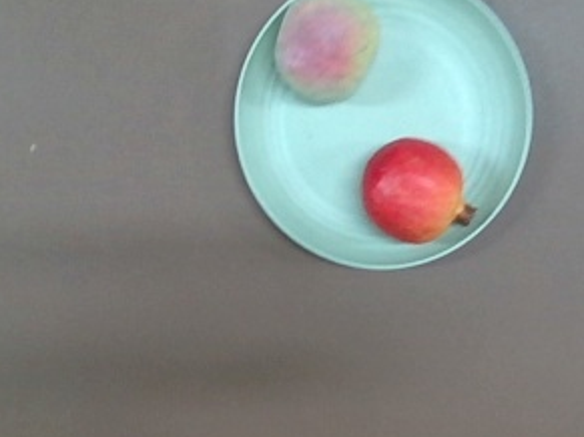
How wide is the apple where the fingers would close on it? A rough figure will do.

3in

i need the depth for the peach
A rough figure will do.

21in

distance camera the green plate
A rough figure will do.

23in

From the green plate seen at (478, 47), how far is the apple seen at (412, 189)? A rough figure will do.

5in

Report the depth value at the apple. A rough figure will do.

22in

